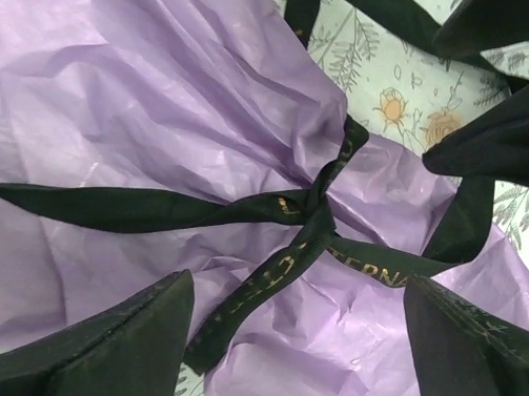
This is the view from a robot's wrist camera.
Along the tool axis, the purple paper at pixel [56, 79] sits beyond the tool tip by 7.8 cm.
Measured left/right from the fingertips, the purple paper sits 9.6 cm left.
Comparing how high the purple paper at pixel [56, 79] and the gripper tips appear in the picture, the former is higher.
